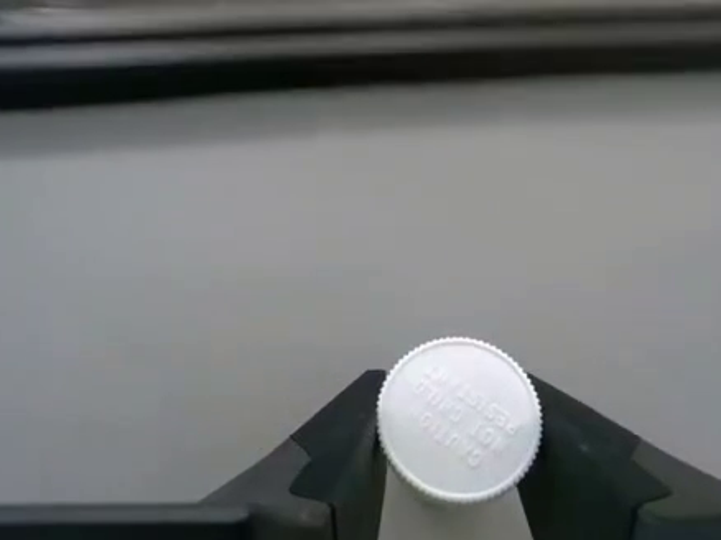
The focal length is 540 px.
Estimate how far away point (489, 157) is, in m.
0.176
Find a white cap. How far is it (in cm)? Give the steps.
Position in the image: (460, 418)
Edge pixels: (377, 420), (542, 420)
Size in pixels = 542 - 377 = 165 px
True size ≈ 2.6 cm
Distance from the camera = focal length * true size / size in pixels = 540 * 2.6 / 165 = 8.5 cm
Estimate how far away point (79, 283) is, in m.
0.152
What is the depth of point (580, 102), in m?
0.187
